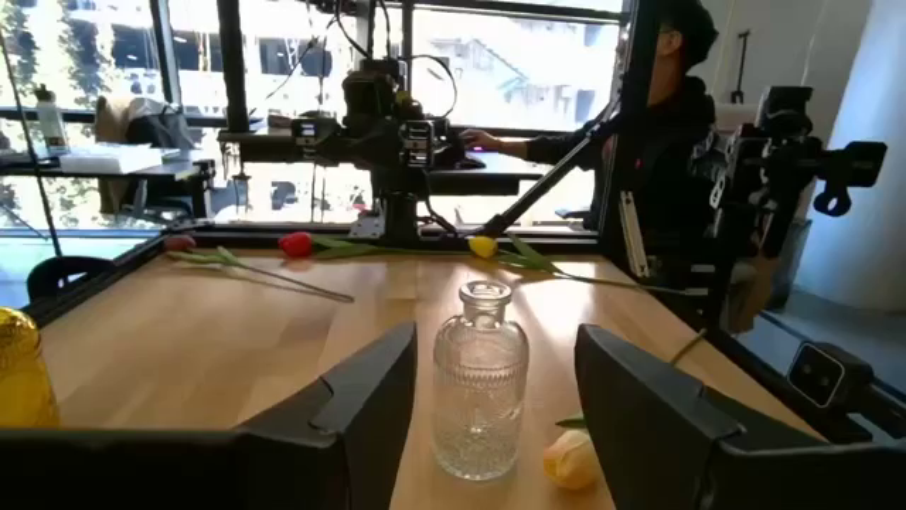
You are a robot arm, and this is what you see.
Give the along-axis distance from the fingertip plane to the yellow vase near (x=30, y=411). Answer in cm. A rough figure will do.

15 centimeters

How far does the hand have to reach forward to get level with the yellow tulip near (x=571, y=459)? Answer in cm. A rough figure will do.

15 centimeters

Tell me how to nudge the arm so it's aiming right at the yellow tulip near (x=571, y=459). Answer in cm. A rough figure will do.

right by 7 centimeters; down by 18 centimeters

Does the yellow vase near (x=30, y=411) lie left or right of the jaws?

left

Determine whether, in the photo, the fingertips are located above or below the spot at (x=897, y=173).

below

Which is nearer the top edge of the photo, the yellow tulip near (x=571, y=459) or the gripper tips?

the gripper tips

